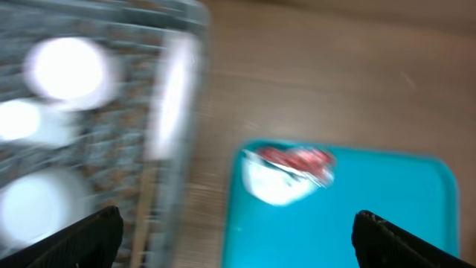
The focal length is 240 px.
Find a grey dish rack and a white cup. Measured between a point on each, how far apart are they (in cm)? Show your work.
Grey dish rack: at (126, 27), depth ≈ 45.4 cm
White cup: at (37, 125), depth ≈ 34.1 cm
Difference in the image plane ≈ 20.4 cm
Depth difference = 45.4 - 34.1 = 11.3 cm
Straight-line distance = √(difference in the image plane² + depth difference²) = √(20.4² + 11.3²) = 23.3 cm
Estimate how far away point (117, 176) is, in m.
0.426
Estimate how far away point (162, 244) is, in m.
0.366
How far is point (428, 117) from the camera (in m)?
0.470
